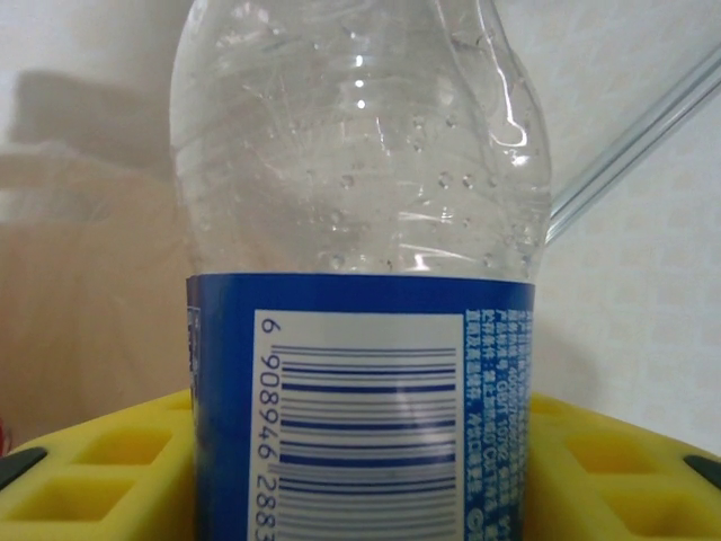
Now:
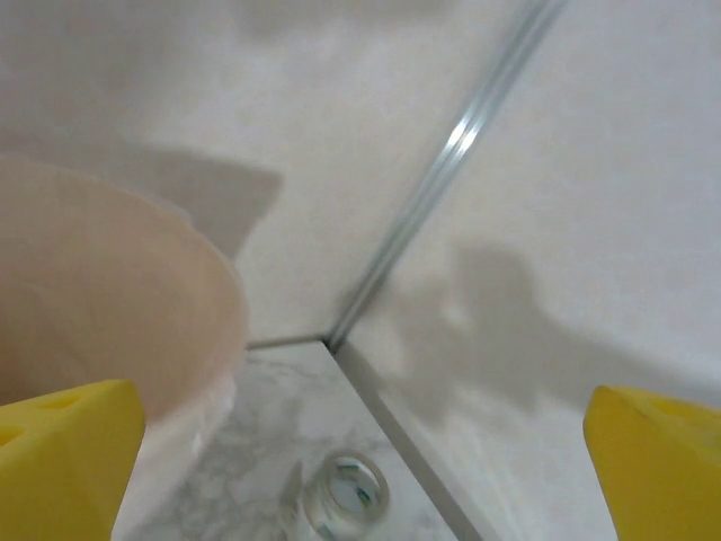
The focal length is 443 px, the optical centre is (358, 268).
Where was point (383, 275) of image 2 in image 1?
hidden
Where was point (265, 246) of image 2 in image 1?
hidden
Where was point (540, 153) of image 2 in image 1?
[628, 263]
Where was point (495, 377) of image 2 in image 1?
hidden
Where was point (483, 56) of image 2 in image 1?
[590, 155]
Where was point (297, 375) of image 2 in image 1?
hidden
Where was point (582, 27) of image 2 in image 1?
[699, 150]
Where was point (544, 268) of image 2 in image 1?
[611, 381]
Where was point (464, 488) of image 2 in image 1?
out of view
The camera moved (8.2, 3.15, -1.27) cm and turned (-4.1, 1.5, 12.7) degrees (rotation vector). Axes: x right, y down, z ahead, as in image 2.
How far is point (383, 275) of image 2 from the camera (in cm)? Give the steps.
In image 1: hidden, so can't triangulate
Estimated depth ≈ 79.3 cm
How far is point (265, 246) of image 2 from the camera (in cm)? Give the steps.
In image 1: hidden, so can't triangulate
Estimated depth ≈ 60.5 cm
